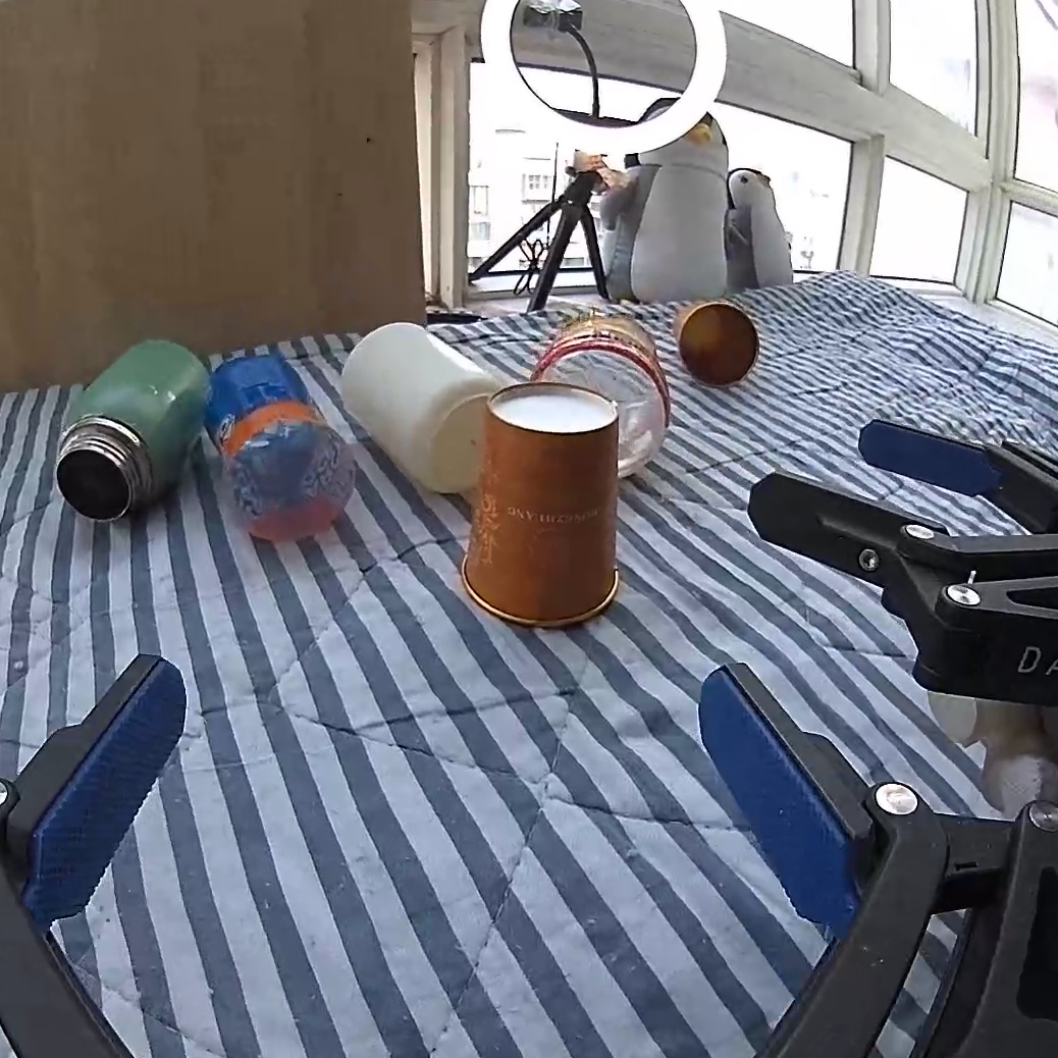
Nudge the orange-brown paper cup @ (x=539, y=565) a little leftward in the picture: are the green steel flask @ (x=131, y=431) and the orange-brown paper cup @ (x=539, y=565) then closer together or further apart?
Closer together
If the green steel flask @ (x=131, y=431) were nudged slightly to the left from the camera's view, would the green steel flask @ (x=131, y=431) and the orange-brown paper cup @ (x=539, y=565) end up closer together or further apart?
Further apart
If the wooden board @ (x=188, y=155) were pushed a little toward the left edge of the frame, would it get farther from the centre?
Yes
